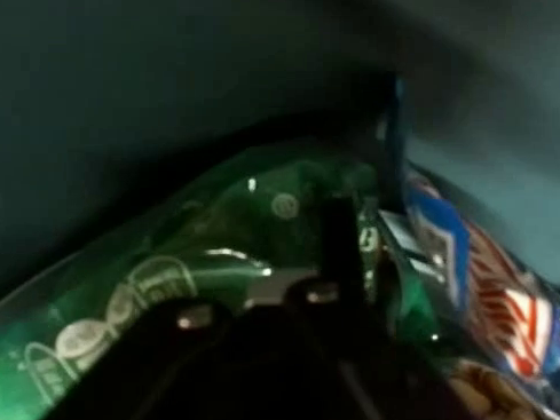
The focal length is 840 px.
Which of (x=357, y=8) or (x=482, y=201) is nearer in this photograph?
(x=357, y=8)

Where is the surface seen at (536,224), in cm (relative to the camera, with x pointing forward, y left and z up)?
(22.6, -7.0, -0.4)

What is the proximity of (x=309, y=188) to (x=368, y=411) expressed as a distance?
11.3cm

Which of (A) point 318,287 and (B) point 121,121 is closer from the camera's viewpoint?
(A) point 318,287

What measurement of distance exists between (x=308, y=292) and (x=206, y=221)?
0.230 feet

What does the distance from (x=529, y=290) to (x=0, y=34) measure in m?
0.145

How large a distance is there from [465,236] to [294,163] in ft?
0.165

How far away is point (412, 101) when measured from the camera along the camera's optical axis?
0.688 ft

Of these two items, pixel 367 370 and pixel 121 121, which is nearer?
pixel 367 370

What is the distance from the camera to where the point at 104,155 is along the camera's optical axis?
0.659 ft

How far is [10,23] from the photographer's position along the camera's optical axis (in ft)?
0.521

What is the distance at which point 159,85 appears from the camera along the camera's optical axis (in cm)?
19.2

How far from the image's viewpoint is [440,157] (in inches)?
8.71

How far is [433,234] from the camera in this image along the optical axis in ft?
0.693

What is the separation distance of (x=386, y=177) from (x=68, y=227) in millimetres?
80

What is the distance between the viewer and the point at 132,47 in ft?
0.592

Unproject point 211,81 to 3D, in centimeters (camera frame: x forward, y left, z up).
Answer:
(19.8, 1.6, 3.0)

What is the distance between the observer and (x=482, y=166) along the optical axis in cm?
22.0

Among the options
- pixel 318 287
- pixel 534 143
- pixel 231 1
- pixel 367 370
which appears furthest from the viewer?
pixel 534 143

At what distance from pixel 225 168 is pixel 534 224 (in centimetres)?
8.6

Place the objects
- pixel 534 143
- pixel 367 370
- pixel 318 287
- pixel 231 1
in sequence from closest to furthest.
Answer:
pixel 367 370
pixel 318 287
pixel 231 1
pixel 534 143

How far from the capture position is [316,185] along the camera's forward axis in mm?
205

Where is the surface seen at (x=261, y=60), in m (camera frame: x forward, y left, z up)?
(0.196, 0.004, 0.035)
